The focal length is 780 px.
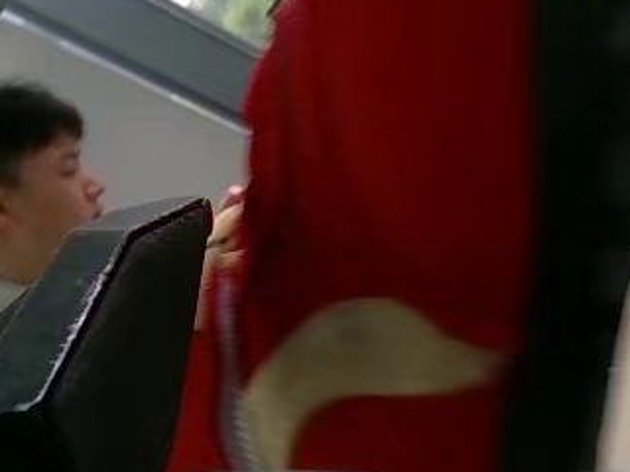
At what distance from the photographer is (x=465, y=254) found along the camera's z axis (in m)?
0.08

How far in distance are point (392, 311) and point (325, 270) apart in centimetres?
1.0

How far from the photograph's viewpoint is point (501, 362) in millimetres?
93

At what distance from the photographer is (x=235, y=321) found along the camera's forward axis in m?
0.11

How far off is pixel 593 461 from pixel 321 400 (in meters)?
0.04

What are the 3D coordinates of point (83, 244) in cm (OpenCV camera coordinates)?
(-2.3, 0.1, 7.9)

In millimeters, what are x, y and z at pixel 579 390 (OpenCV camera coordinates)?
(31, 18, 90)

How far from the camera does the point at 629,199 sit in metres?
0.08

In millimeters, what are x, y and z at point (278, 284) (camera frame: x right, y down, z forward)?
(-5, 6, 105)

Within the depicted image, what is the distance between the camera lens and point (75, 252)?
0.253 ft

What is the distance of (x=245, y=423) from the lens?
4.45 inches

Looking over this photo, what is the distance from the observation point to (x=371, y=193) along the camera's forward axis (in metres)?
0.09

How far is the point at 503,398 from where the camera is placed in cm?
9.5

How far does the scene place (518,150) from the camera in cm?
8.0

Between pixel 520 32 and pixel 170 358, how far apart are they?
2.18 inches
